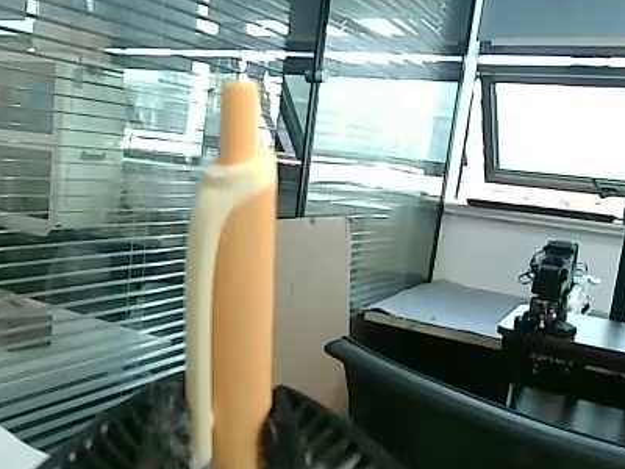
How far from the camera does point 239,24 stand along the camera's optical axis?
1155mm

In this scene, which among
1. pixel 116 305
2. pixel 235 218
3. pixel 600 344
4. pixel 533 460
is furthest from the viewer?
pixel 600 344

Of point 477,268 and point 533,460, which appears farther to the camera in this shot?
point 477,268

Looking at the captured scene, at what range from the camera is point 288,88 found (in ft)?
4.24

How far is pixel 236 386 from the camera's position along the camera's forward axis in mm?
120

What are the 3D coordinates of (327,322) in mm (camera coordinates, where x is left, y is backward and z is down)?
(-31, -1450, 182)

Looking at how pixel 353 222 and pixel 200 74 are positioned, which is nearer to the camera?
pixel 200 74

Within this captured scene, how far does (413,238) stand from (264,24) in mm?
845

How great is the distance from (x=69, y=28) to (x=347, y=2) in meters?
0.68

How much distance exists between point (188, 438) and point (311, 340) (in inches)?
50.45

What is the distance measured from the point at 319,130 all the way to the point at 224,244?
50.87 inches

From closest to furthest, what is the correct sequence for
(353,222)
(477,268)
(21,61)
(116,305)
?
(21,61) → (116,305) → (353,222) → (477,268)

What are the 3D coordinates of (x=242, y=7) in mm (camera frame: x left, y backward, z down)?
(113, -1157, -364)

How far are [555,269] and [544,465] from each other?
67.1 centimetres

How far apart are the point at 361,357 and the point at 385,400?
4.7 cm

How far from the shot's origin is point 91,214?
3.137 feet

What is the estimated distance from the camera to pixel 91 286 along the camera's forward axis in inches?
38.61

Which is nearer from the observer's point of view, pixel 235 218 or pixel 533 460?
pixel 235 218

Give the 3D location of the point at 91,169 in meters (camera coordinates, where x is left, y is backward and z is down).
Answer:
(0.299, -0.944, -0.088)

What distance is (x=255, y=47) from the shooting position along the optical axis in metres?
1.20

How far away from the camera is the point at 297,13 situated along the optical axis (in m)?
1.29

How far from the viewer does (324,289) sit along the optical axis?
4.680 ft

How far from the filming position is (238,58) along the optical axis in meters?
1.17
